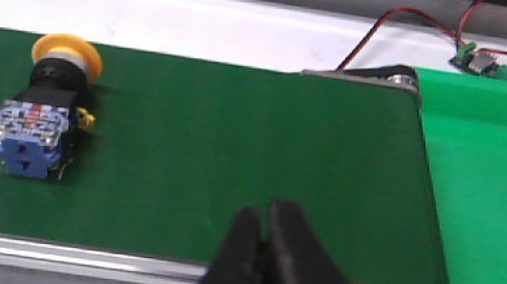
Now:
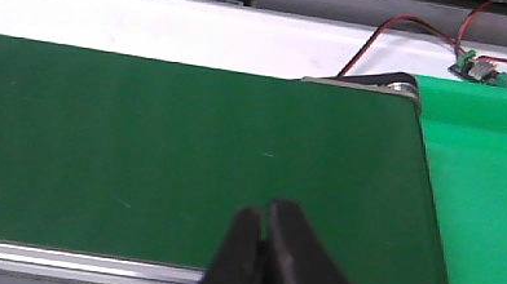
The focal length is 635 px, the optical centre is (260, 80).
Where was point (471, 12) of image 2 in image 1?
[472, 3]
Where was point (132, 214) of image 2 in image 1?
[132, 210]
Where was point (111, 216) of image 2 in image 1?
[112, 211]
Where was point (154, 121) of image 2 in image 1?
[154, 116]
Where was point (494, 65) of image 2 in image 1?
[495, 57]
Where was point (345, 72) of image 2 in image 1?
[345, 65]
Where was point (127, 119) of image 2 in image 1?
[127, 113]
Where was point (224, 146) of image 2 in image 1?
[224, 141]
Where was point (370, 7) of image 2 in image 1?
out of view
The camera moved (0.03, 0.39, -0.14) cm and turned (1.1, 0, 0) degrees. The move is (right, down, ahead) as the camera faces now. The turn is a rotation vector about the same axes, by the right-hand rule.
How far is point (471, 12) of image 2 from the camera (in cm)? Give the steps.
In image 1: (472, 3)
Lens distortion: small
With the camera's turn undone = (472, 3) rotated by (-1.1, 0, 0) degrees = (472, 15)
Parallax in y = 15 - 12 = 3 px, too small to triangulate
Depth ~ 57.6 cm
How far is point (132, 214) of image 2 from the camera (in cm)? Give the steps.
In image 1: (132, 210)
Lens distortion: small
With the camera's turn undone = (132, 210) rotated by (-1.1, 0, 0) degrees = (131, 223)
Parallax in y = 223 - 214 = 9 px, too small to triangulate
Depth ~ 31.4 cm
